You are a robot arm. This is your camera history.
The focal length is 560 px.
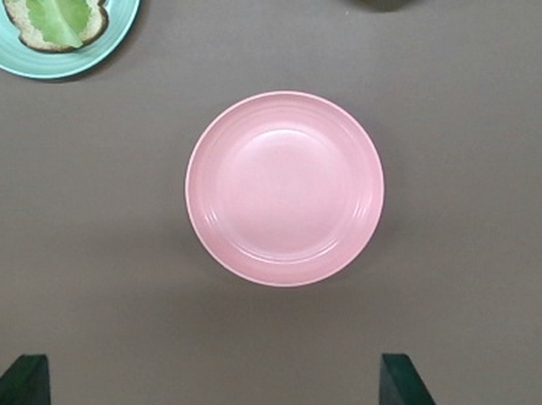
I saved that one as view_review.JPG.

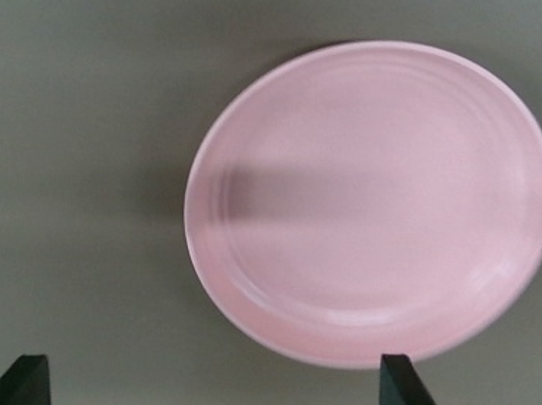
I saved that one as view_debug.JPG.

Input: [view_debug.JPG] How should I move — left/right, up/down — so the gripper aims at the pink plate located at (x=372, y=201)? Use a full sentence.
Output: The horizontal and vertical correction to target the pink plate located at (x=372, y=201) is 8.0 centimetres to the right and 2.2 centimetres up.
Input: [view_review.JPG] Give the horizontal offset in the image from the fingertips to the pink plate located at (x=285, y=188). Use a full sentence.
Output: The arm's lateral step to align the jaws with the pink plate located at (x=285, y=188) is 4.5 centimetres to the right.
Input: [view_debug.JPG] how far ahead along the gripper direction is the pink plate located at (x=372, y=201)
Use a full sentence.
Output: The forward distance from the fingertips along the tool axis to the pink plate located at (x=372, y=201) is 16.2 centimetres.
